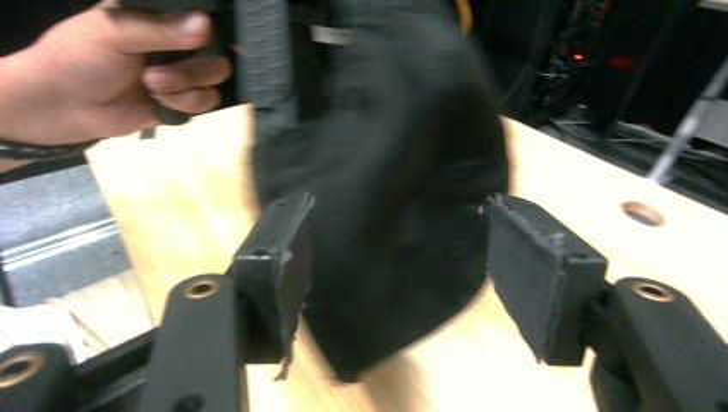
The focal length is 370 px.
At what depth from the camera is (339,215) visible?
6.01 inches

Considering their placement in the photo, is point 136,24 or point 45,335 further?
point 45,335

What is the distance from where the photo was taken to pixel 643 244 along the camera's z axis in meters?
0.418

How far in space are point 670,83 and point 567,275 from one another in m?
2.204

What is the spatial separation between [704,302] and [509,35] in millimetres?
1450

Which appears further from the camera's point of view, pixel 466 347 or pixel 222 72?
pixel 466 347

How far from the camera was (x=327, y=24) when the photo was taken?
19.0 cm

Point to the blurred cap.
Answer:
(387, 172)

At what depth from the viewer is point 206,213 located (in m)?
0.423

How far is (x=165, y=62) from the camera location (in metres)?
0.211

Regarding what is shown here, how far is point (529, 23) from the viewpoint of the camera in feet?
4.783

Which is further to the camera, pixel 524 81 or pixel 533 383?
pixel 524 81

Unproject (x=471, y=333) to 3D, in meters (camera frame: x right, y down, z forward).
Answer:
(0.093, 0.111, 0.321)

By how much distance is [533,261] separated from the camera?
7.9 centimetres

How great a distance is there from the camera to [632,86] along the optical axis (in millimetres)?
1480

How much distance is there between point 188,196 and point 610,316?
1.500 ft

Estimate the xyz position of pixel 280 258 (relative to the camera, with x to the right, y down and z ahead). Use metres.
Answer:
(-0.015, 0.010, 0.069)

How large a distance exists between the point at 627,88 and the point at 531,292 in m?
1.838
